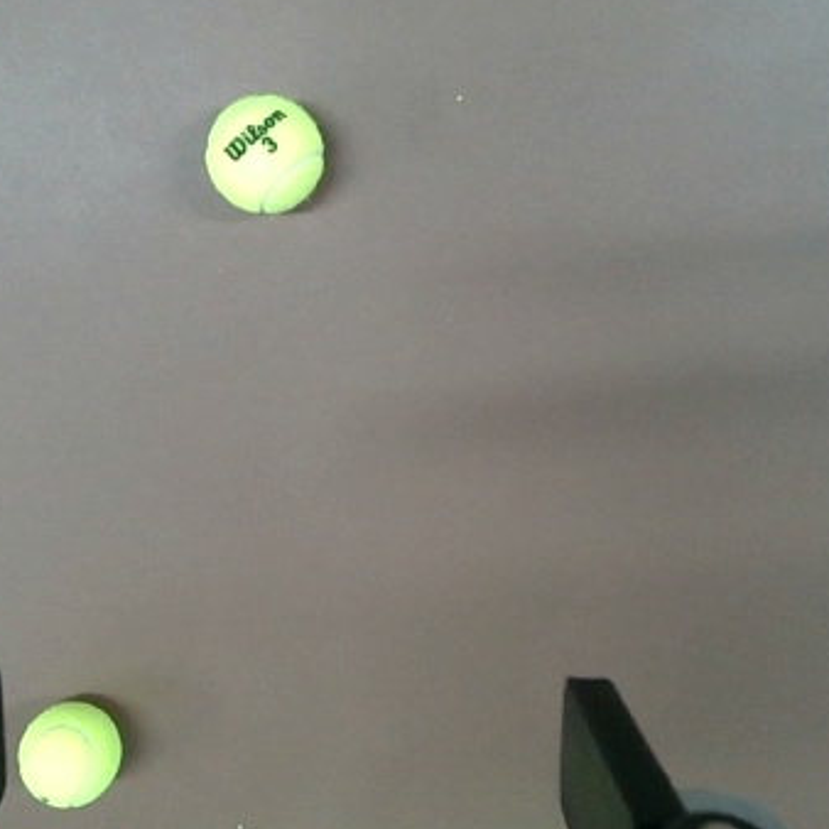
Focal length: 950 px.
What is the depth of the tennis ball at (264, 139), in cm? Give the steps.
Real size ≈ 6.5 cm
Edge pixels: (264, 96), (264, 212)
Apparent size = 212 - 96 = 116 px
Depth = focal length · real size / apparent size = 950 · 6.5 / 116 = 53.2 cm
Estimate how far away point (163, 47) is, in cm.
58.5
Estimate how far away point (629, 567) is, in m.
0.646
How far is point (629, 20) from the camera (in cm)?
57.6
